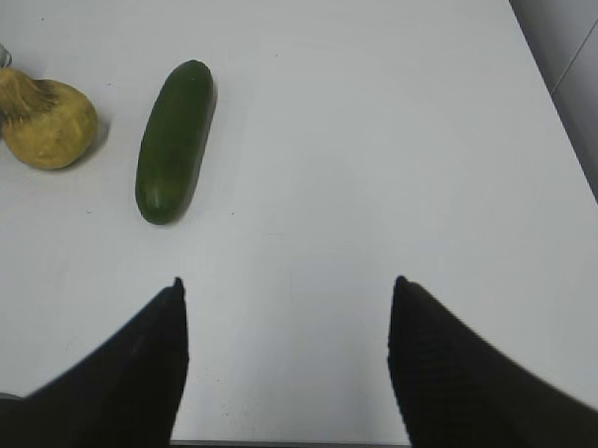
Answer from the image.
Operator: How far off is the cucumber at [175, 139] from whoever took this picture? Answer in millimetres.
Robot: 397
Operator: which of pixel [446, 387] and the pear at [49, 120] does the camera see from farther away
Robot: pear at [49, 120]
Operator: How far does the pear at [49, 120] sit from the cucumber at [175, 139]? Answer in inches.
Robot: 3.8
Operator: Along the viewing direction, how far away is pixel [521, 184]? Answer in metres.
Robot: 0.430
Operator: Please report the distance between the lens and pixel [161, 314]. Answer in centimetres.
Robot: 9.9
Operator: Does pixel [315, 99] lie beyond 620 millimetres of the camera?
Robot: no
